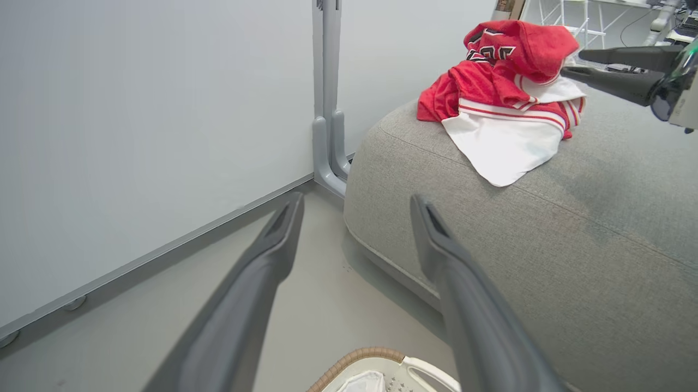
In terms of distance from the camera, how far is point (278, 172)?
644 mm

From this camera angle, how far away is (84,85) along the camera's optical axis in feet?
1.084

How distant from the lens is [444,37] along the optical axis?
931 millimetres

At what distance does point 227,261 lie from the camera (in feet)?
1.722

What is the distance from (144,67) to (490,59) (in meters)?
0.503

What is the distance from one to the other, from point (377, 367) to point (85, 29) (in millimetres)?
544

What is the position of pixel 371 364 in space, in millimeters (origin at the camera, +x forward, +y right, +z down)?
(308, 25, 207)

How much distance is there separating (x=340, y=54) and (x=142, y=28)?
1.315 ft

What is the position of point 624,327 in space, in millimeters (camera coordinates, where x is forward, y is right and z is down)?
(256, 282, 144)

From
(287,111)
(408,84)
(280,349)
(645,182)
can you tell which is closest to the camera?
(645,182)

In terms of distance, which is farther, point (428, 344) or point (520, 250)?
point (428, 344)

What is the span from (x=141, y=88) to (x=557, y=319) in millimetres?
625

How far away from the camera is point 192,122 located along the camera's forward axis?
1.488ft

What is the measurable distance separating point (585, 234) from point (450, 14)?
895 millimetres

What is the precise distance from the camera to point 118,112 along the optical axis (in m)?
0.372

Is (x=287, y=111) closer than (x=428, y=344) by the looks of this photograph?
No

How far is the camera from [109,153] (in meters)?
0.383

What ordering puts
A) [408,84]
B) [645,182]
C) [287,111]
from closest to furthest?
[645,182]
[287,111]
[408,84]

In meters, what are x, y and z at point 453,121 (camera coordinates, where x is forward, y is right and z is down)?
(0.369, 0.145, -0.093)

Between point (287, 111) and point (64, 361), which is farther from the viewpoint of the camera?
point (287, 111)

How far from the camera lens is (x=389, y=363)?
0.303 metres

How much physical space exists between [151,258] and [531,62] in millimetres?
704

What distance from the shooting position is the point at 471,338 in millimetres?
62
